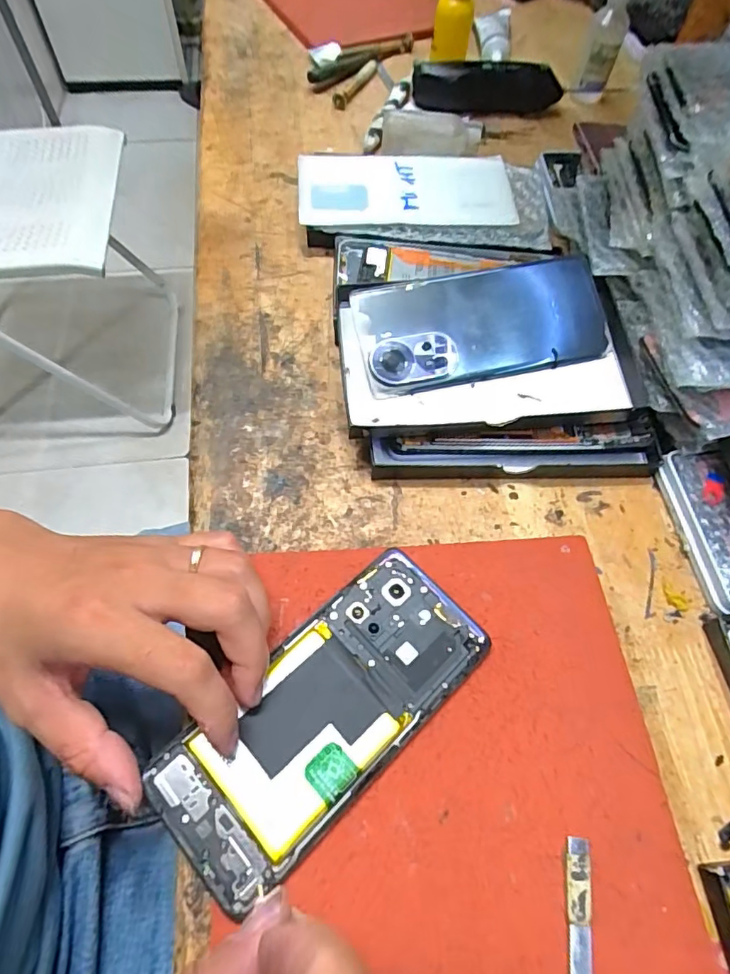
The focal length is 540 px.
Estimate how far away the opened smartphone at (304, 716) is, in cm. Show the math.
Edges: (186, 859), (449, 596)
Physical size across the line of sight ≈ 17.4 cm
Size in pixels = √((449 − 186)² + (859 − 596)²) = 372 px
Distance from the camera = focal length × physical size / size in pixels = 540 × 17.4 / 372 = 25.3 cm
